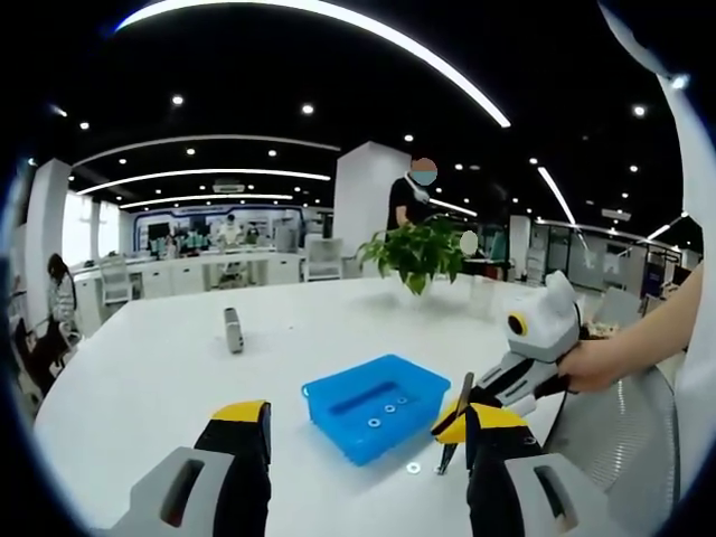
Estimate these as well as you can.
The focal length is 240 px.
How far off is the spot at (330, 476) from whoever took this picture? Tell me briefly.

Along the camera's viewing axis, the spot at (330, 476) is 191 mm out.

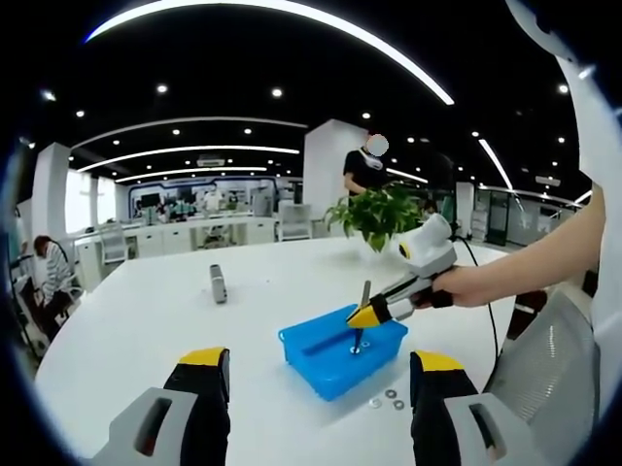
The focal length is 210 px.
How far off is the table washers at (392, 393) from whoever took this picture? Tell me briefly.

Along the camera's viewing axis, the table washers at (392, 393) is 215 mm out.

